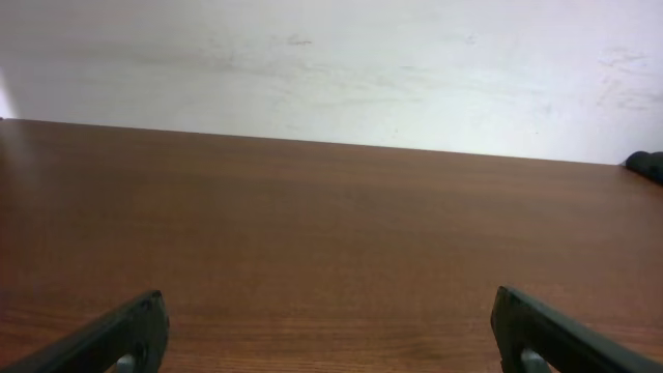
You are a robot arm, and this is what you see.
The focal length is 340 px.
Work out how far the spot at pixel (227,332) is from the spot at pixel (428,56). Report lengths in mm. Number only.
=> 496
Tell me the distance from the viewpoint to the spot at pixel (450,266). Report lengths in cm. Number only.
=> 36.3
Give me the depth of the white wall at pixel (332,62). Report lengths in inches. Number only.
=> 21.8
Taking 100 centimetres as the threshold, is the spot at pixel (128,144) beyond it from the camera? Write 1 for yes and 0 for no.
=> 0
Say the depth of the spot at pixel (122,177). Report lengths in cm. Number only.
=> 45.6
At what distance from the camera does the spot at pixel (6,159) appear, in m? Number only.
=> 0.473
